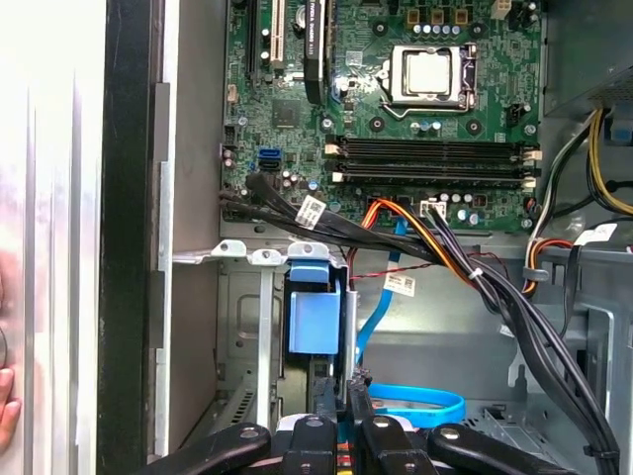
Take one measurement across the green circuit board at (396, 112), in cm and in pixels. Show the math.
True span ~ 24.3 cm
Edge pixels: (225, 107), (537, 117)
Span in the image = sqrt((537 - 225)**2 + (117 - 107)**2) = 312 px
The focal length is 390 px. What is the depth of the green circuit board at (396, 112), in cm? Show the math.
Depth = focal length * true span / span in the image = 390 * 24.3 / 312 = 30.4 cm
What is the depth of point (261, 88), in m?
0.307
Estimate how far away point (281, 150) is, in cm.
30.5
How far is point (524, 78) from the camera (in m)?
0.301
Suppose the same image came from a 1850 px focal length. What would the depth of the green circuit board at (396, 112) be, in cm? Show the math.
Depth = focal length * true span / span in the image = 1850 * 24.3 / 312 = 144.1 cm
